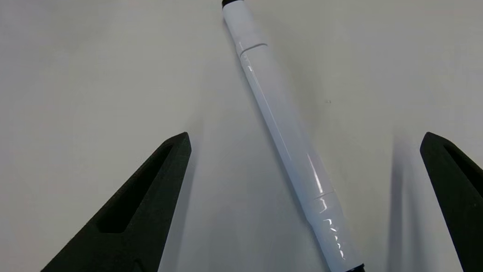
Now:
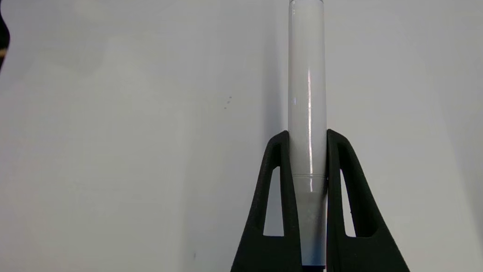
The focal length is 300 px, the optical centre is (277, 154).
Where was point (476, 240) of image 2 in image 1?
out of view
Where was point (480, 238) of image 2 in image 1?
out of view
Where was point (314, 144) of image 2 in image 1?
moved
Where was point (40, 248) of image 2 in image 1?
out of view
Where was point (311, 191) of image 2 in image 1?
moved
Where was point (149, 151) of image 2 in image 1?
hidden
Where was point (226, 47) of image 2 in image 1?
[311, 32]
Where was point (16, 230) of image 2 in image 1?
out of view
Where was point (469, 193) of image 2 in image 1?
out of view
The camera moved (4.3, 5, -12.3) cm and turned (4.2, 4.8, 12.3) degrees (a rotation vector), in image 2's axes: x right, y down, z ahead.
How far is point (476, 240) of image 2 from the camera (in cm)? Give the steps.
In image 1: out of view, so can't triangulate
Estimated depth ~ 24.3 cm
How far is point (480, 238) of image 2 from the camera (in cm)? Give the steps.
In image 1: out of view, so can't triangulate
Estimated depth ~ 24.3 cm
